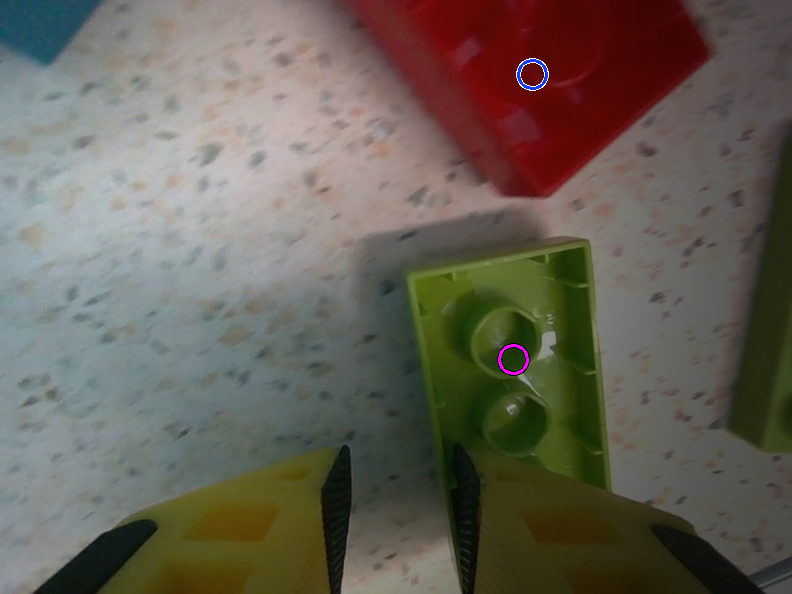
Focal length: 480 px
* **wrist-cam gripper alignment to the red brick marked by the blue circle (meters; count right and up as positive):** [0.017, 0.070]
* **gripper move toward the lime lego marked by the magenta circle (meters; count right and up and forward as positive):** [0.020, 0.022, 0.007]
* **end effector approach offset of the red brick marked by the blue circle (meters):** 0.005
